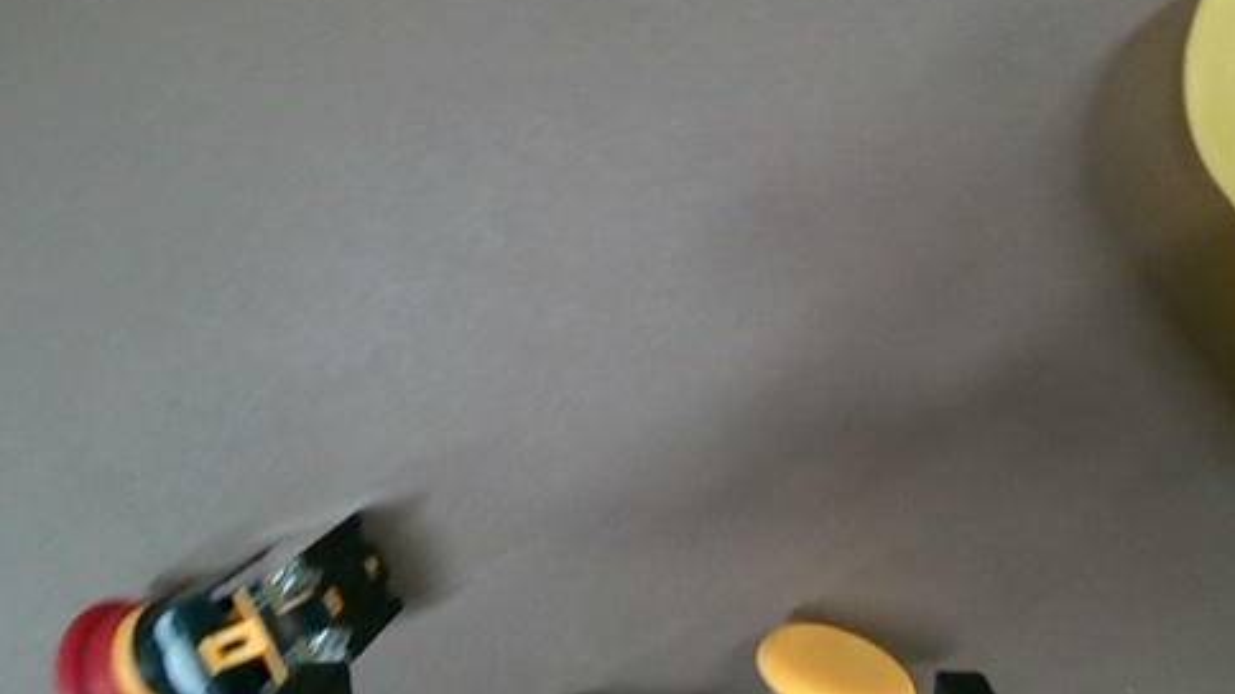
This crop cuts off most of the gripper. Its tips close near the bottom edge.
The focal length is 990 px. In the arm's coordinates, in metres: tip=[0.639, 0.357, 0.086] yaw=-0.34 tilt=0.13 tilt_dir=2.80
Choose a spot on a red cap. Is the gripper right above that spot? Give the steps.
Red cap: pixel (100, 677)
Spot straight below the gripper: (718, 527)
Offset right in the picture ≈ -0.147 m
Offset up in the picture ≈ -0.031 m
Picture right, in the arm's axes = (cos(yaw), sin(yaw)) = (cos(-0.34), sin(-0.34)) = (0.943, -0.333)
Picture up, in the arm's axes = (-sin(yaw), cos(yaw)) = (0.333, 0.943)
Move = offset right · picture right + offset up · picture up = -0.147 · (0.943, -0.333) + (-0.031) · (0.333, 0.943) = (-0.149, 0.020) m
New position = tip + move = (0.639, 0.357) + (-0.149, 0.020) = (0.490, 0.377) m
Length of the move = √((-0.149)² + 0.020²) = 0.150 m
Lined up (within 0.02 m)? 0.150 ≥ 0.02, so no
